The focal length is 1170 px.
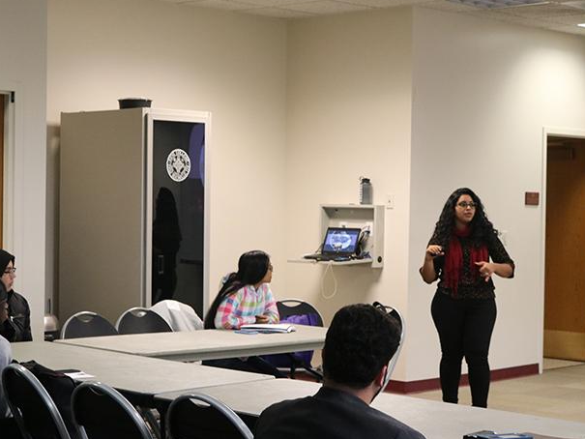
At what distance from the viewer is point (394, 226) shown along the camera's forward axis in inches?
369

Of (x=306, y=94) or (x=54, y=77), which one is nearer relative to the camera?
(x=54, y=77)

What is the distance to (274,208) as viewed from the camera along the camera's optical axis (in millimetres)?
10151

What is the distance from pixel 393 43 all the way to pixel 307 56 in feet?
3.09

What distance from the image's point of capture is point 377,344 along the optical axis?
2.88 metres

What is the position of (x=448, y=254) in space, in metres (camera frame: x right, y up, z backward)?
(0.93, -0.21, -7.08)

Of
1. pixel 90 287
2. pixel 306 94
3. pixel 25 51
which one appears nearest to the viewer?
pixel 25 51

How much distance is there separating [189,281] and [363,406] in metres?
5.73

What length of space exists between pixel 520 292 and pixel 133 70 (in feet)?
13.0

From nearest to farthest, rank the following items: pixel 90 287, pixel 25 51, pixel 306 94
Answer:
1. pixel 25 51
2. pixel 90 287
3. pixel 306 94

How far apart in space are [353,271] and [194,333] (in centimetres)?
305

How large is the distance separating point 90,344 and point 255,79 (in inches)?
167

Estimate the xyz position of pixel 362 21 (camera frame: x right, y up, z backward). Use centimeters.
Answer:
(57, 162, -962)

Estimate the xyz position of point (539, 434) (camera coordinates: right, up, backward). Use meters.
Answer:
(0.78, -0.68, -3.75)

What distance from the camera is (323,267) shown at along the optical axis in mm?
9910

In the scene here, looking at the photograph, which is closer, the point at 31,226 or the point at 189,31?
the point at 31,226

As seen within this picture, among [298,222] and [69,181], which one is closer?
[69,181]

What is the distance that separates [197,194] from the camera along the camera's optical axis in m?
8.46

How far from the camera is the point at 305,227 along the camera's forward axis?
1006 cm

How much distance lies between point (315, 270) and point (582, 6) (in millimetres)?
3042

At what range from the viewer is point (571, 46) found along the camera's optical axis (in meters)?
10.9

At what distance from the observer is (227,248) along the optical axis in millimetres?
9720

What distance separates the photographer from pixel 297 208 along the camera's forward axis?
1014 centimetres
